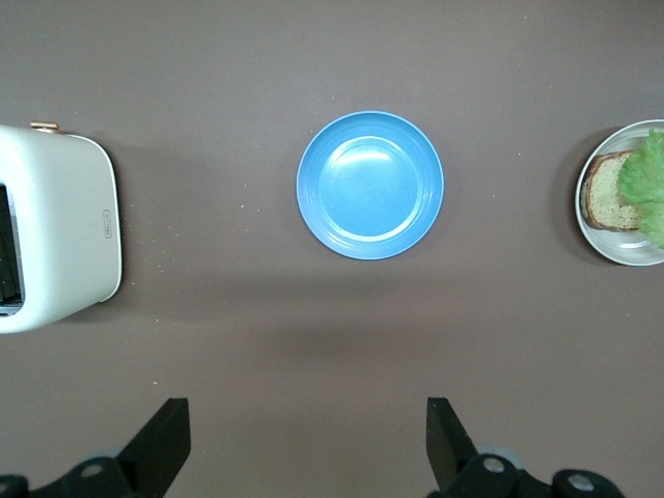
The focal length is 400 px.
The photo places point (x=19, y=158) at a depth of 402 mm.
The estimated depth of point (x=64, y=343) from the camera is 606 mm.
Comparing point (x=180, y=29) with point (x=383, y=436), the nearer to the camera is point (x=180, y=29).
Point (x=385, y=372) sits 614 mm from the camera.
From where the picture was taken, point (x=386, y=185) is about 561 mm away.
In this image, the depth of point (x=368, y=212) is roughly 567 mm.
